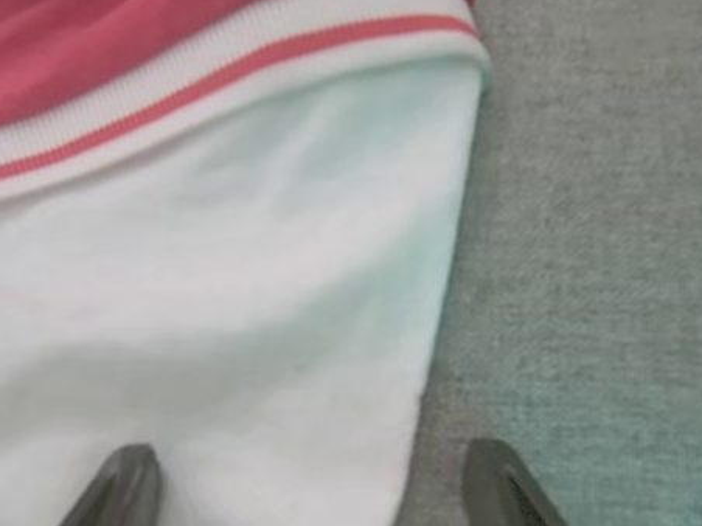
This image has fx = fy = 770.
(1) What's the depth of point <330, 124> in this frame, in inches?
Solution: approx. 4.9 inches
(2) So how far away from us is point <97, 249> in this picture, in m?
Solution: approx. 0.119 meters
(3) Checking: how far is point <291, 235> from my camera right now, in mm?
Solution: approx. 116 millimeters
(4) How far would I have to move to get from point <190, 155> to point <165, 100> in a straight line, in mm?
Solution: approx. 12 millimeters
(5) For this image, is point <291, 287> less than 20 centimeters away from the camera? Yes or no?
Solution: yes
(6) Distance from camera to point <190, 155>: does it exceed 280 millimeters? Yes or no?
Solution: no
